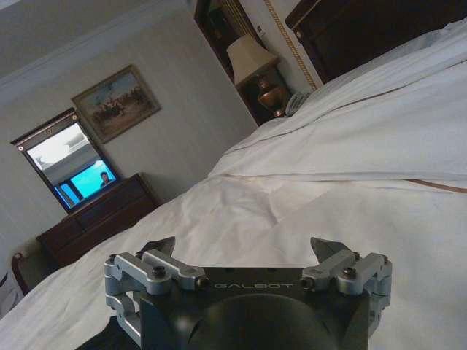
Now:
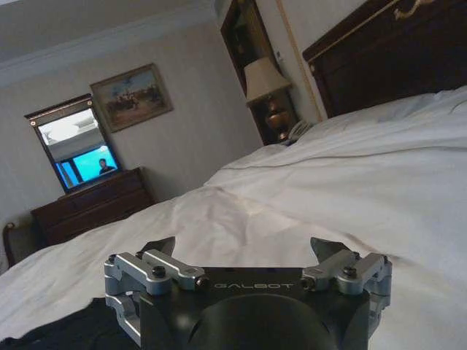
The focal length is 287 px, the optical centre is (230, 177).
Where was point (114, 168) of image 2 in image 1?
[113, 179]
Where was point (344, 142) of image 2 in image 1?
[369, 83]
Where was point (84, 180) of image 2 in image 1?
[84, 197]
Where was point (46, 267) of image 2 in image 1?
[57, 292]
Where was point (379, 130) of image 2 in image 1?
[410, 59]
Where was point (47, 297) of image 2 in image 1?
[60, 324]
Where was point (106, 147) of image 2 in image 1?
[101, 161]
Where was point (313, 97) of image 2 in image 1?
[303, 66]
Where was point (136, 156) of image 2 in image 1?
[132, 163]
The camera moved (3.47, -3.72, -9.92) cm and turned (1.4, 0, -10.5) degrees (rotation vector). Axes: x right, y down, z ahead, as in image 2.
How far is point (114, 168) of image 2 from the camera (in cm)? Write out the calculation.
Same point in image 1: (113, 179)
Lens distortion: small
Without the rotation = (113, 179) rotated by (-1.4, 0, 10.5) degrees = (114, 165)
Shift in y = 165 - 168 = -3 px, too small to triangulate
Estimated depth: about 345.0 cm
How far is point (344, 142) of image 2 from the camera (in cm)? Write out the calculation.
Same point in image 1: (369, 83)
Lens distortion: small
Without the rotation = (369, 83) rotated by (-1.4, 0, 10.5) degrees = (382, 117)
Shift in x = 382 - 344 = 38 px
Pixels from centre = 382 - 230 = 152 px
Depth = (focal length * move right - pixels from centre * move ahead) / shift = (287 * 3.47 - 152 * (-9.92)) / 38 = (995.89 - (-1507.84)) / 38 = 2503.73 / 38 = 65.9 cm
